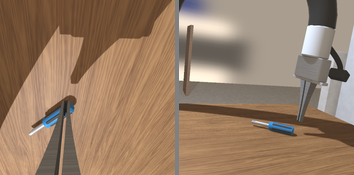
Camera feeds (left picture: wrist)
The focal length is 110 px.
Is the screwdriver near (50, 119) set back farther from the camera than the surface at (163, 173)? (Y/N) N
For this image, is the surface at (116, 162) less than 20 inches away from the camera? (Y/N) Y
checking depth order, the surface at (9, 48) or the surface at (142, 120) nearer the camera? The surface at (9, 48)
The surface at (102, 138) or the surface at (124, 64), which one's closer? The surface at (124, 64)
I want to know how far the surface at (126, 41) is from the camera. 5.5 inches
